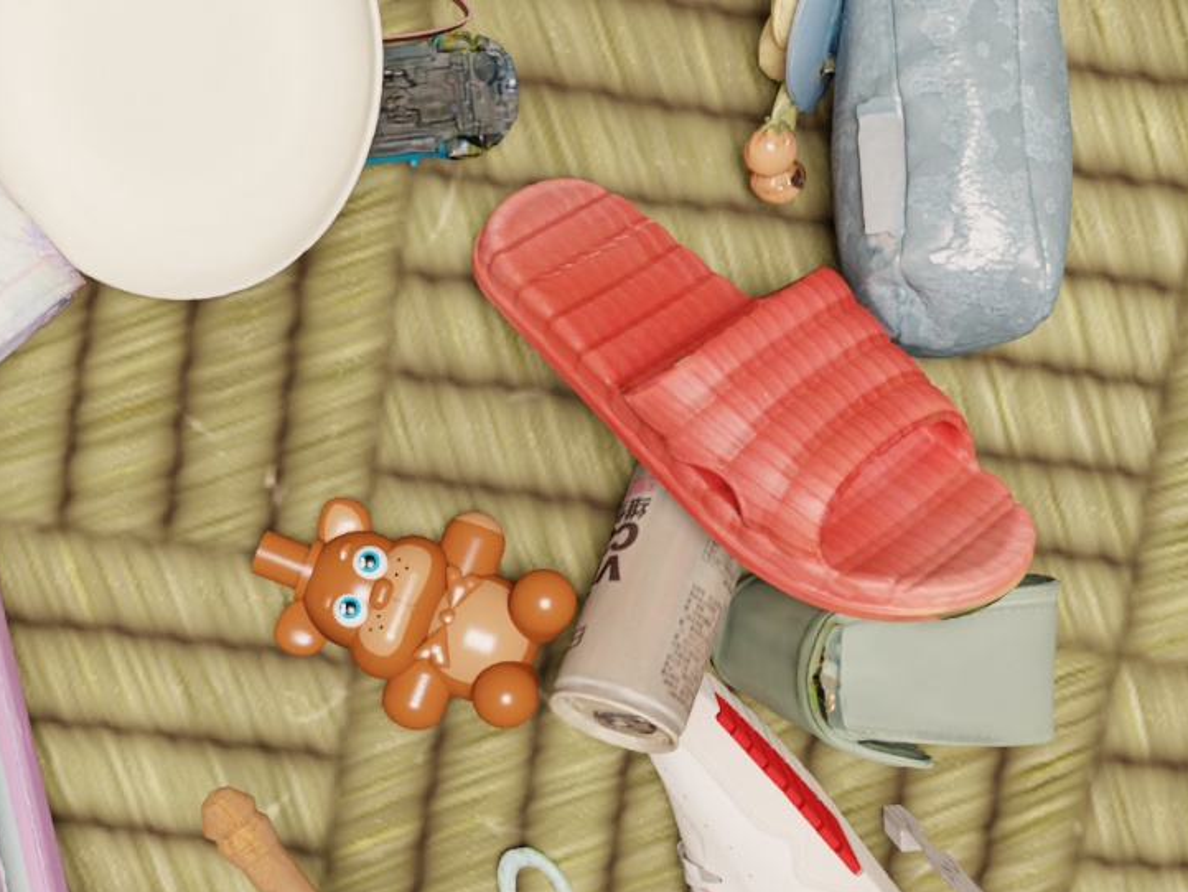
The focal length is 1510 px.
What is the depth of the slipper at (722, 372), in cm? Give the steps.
Edges: (559, 177), (963, 613)
True span across the line of sight ≈ 21.9 cm
Apparent span = √((963 − 559)² + (613 − 177)²) = 594 px
Depth = focal length × true span / apparent span = 1510 × 21.9 / 594 = 55.7 cm
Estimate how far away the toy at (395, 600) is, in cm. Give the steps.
Edges: (280, 614), (576, 614)
True span across the line of sight ≈ 12.1 cm
Apparent span = 576 − 280 = 296 px
Depth = focal length × true span / apparent span = 1510 × 12.1 / 296 = 61.7 cm
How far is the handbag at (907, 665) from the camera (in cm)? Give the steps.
Edges: (714, 667), (1056, 665)
True span across the line of sight ≈ 13.5 cm
Apparent span = √((1056 − 714)² + (667 − 665)²) = 342 px
Depth = focal length × true span / apparent span = 1510 × 13.5 / 342 = 59.6 cm
